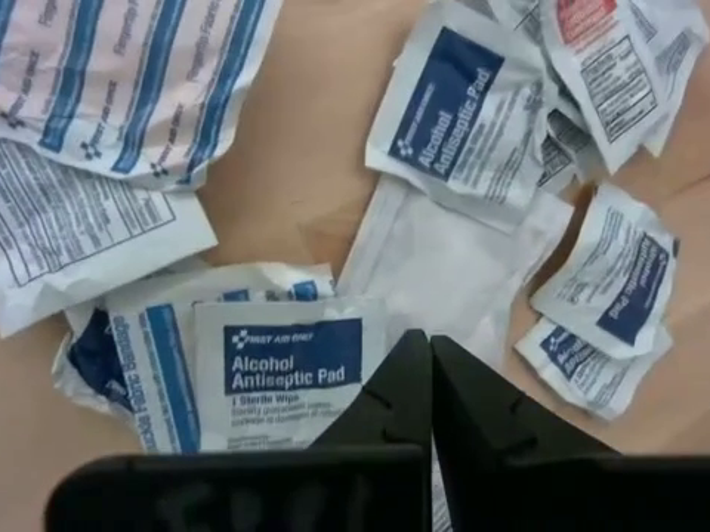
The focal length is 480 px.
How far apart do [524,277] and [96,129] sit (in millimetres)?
122

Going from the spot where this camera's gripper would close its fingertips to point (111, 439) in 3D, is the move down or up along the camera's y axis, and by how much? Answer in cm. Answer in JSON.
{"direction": "down", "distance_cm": 2.6}

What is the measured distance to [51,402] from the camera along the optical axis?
0.125 m

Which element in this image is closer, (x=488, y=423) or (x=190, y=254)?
(x=488, y=423)

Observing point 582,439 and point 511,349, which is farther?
point 511,349

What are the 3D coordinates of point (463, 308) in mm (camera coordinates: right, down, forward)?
(33, 13, 142)

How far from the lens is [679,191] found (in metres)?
0.166

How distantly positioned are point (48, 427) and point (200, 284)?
0.052m

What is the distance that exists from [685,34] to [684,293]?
9.2 centimetres

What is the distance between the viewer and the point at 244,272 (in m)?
0.130

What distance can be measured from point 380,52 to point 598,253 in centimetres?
9.3

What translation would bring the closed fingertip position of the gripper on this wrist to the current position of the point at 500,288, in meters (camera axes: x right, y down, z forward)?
(0.026, -0.013, 0.035)

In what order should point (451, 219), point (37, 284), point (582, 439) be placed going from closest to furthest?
point (582, 439), point (37, 284), point (451, 219)

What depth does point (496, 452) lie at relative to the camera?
6.0 centimetres

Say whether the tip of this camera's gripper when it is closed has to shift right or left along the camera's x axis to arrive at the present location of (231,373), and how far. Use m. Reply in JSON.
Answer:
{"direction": "left", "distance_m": 0.051}

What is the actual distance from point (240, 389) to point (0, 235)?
2.61 inches

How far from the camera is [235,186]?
0.129 meters

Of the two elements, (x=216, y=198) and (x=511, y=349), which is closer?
(x=216, y=198)

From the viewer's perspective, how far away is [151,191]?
0.122 meters

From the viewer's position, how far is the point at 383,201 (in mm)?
138

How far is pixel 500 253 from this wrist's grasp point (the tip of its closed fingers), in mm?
49

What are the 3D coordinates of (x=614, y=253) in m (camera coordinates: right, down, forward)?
(0.087, -0.004, 0.153)

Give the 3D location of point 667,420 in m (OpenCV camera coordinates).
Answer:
(0.123, 0.061, 0.178)

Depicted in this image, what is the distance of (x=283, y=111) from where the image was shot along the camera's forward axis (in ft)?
0.424

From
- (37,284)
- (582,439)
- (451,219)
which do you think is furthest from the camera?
(451,219)

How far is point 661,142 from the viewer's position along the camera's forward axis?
0.513ft

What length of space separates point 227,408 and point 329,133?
80 millimetres
